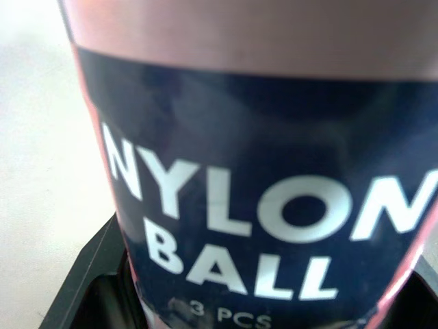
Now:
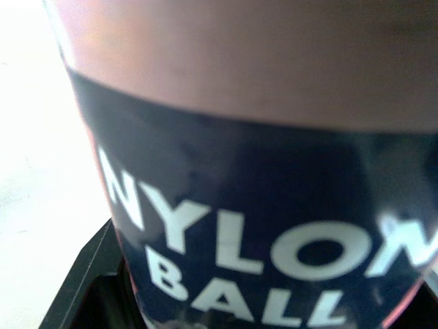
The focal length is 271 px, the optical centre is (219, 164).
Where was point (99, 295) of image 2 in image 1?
on the gripper
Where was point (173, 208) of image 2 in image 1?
moved
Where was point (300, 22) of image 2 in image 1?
out of view
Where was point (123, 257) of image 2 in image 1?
on the gripper
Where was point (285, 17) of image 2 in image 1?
out of view
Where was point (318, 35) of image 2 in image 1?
out of view
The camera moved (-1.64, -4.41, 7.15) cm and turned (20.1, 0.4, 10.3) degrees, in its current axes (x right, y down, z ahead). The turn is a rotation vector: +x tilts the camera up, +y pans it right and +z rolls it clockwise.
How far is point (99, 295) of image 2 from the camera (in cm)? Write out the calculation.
Match in image 1: it moves with the camera, so can't triangulate
Estimated depth ≈ 6.0 cm
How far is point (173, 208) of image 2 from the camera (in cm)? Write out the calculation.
Match in image 1: it moved, so can't triangulate
Estimated depth ≈ 5.1 cm
